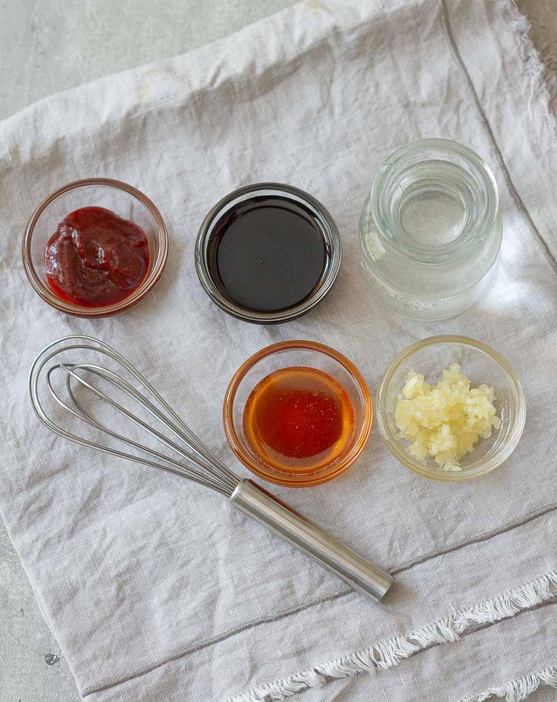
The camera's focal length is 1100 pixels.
Input: I'm wondering how far the glass bowl of honey located at <297, 413> is from the small glass bowl located at <477, 375>.
(a) 8 centimetres (b) 17 centimetres
Output: (a)
Input: How far does the camera sit from the glass jar of clear liquid located at <431, 230>?
(a) 32 centimetres (b) 48 centimetres
Output: (b)
Input: Distance of the glass bowl of minced garlic located at <450, 408> from the lens?
(a) 23 centimetres (b) 11 centimetres (c) 46 centimetres
Output: (c)
Input: Taking 20 centimetres as the threshold, is the small glass bowl located at <477, 375> beyond it from the camera?
(a) Yes (b) No
Output: (a)
Input: distance camera the metal whisk located at <186, 453>
(a) 33 centimetres (b) 47 centimetres
Output: (b)
Input: Point <307, 13> and the glass jar of clear liquid located at <431, 230>: distance?
(a) 21 centimetres (b) 11 centimetres
Output: (b)
